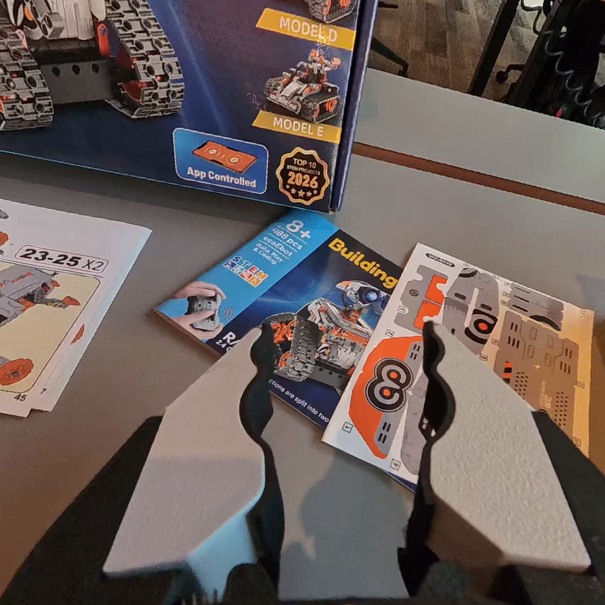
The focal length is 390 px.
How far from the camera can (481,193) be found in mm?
330

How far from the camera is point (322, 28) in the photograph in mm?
218

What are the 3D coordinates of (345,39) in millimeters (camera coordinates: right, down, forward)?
(25, -129, 218)

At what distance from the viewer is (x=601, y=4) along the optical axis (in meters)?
1.275

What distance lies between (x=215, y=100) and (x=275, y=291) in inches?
4.14

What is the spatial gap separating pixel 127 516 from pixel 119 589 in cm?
1.3

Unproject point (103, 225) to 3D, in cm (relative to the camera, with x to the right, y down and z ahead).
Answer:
(-11.6, -4.2, 26.2)

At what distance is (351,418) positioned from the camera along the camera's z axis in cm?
18.5

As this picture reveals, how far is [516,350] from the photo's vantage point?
0.722 feet

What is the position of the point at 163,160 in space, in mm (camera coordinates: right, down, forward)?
(-77, -78, 254)

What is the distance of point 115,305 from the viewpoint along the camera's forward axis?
225 millimetres

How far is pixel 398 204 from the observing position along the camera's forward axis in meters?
0.308

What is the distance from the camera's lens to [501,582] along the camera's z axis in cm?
5.4

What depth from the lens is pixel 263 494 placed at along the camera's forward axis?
70mm

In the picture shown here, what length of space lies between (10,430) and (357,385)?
0.152m
